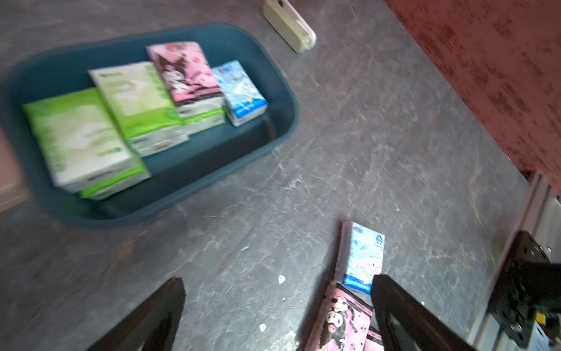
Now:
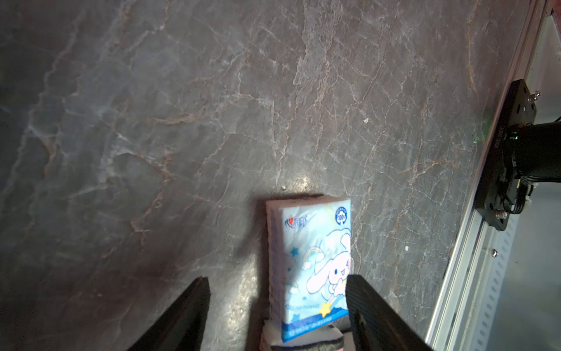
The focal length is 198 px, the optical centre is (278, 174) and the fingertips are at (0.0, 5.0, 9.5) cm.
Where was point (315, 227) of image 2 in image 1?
[365, 236]
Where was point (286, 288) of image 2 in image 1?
[349, 257]
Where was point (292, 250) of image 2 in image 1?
[354, 240]
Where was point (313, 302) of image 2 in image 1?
[360, 271]
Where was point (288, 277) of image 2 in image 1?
[350, 252]
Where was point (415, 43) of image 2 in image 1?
[430, 182]
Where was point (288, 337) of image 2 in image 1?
[345, 282]
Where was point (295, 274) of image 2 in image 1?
[354, 252]
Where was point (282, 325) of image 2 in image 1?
[343, 274]
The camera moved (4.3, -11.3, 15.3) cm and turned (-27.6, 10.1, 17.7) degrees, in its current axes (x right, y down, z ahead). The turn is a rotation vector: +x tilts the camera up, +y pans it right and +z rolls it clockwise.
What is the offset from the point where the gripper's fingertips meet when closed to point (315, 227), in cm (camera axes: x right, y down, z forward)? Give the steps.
Same point in image 1: (365, 236)
Lens distortion: small
With the camera's turn undone = (365, 236) rotated by (27.6, -10.1, -17.7) degrees = (325, 116)
Shift in y = 116 - 227 = -111 px
Pixels from centre = 116 - 174 = -58 px
Depth = (focal length * move down - pixels from centre * move ahead) / shift = (198 * (-11.3) - (-58) * 15.3) / (-111) = (-2237.4 - (-887.4)) / (-111) = -1350 / (-111) = 12.2 cm
Right of the camera ≈ 2.3 cm
Down from the camera ≈ 3.1 cm
From the fingertips = (right, down, depth) - fingertips = (2.3, 3.1, 12.2) - (0.0, 5.0, 9.5) = (2.3, -1.9, 2.7) cm
Is that point where the fingertips would close? no
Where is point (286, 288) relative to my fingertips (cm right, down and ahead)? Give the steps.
Same point in image 1: (349, 257)
Lens distortion: small
With the camera's turn undone = (349, 257) rotated by (27.6, -10.1, -17.7) degrees = (314, 139)
Shift in y = 139 - 288 = -149 px
Pixels from centre = 139 - 174 = -35 px
Depth = (focal length * move down - pixels from centre * move ahead) / shift = (198 * (-11.3) - (-35) * 15.3) / (-149) = (-2237.4 - (-535.5)) / (-149) = -1701.9 / (-149) = 11.4 cm
Right of the camera ≈ 0.5 cm
Down from the camera ≈ 6.2 cm
From the fingertips = (right, down, depth) - fingertips = (0.5, 6.2, 11.4) - (0.0, 5.0, 9.5) = (0.5, 1.2, 1.9) cm
Is that point where the fingertips would close? no
